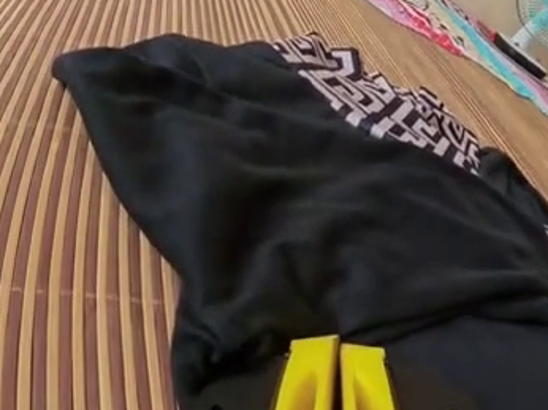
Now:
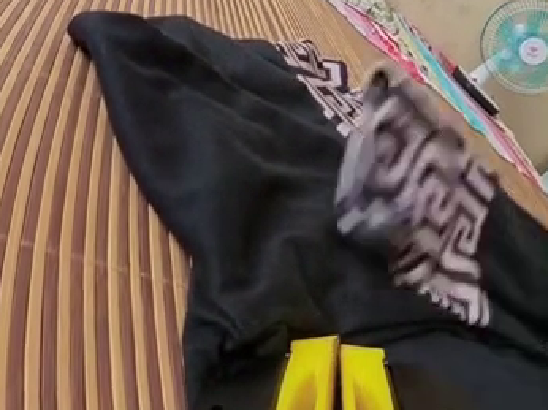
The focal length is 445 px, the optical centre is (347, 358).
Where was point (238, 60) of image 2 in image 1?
[231, 68]
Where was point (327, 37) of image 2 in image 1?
[343, 24]
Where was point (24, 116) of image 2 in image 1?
[13, 166]
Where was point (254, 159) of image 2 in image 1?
[245, 167]
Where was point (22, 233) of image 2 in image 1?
[13, 280]
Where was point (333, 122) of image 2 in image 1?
[341, 113]
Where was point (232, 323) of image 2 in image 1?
[213, 336]
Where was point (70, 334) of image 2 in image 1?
[59, 368]
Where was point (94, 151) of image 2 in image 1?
[83, 186]
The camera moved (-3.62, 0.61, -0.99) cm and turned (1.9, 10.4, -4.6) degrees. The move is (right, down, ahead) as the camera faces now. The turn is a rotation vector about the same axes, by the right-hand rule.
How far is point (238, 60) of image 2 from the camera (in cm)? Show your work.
Match in image 1: (231, 68)
Lens distortion: too large to triangulate
Depth by eye ≈ 27.3 cm
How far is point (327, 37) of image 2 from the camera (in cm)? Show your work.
Match in image 1: (343, 24)
Lens distortion: too large to triangulate
Depth by eye ≈ 56.3 cm
